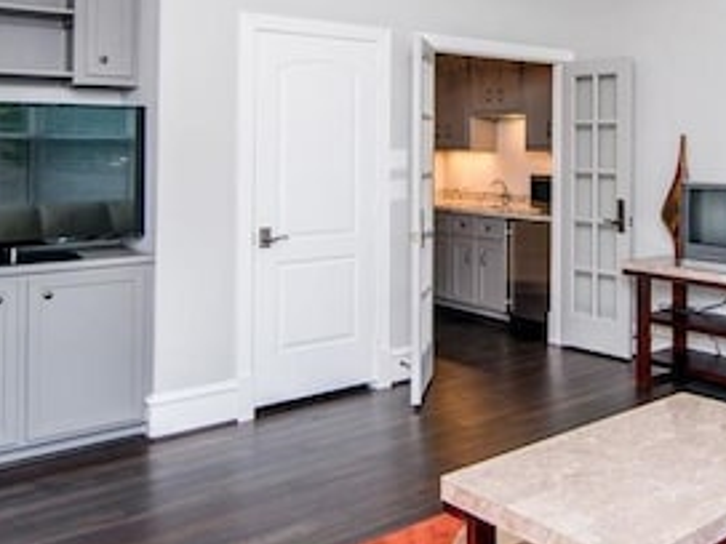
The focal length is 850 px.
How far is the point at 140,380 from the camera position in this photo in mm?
4629

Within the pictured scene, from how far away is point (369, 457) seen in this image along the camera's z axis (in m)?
4.19

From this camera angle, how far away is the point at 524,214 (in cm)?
673

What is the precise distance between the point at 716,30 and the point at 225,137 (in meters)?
3.12

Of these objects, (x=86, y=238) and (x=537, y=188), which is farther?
(x=537, y=188)

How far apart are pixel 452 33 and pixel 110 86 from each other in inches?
81.8

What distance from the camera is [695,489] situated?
245 centimetres

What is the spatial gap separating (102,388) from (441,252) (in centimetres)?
378

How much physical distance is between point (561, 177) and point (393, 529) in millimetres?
3426

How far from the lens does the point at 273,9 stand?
472cm

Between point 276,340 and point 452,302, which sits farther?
point 452,302

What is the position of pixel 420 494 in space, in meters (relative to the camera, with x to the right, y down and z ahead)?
(0.26, 0.93, 3.72)

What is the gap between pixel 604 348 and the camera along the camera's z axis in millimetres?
5881

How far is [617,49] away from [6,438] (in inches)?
171

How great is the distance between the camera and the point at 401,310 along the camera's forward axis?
17.7 feet

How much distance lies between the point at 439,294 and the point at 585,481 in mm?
5258

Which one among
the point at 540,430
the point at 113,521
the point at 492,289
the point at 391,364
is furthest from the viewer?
the point at 492,289

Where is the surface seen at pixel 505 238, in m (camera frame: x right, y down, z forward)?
(1.18, -0.28, 6.85)

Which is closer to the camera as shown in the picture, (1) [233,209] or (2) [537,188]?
(1) [233,209]

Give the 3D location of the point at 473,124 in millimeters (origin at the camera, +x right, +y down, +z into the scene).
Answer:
(1053, -1398, 7824)

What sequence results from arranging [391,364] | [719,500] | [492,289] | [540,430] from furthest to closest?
[492,289], [391,364], [540,430], [719,500]

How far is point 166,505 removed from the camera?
379 cm

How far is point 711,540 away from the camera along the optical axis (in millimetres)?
2235
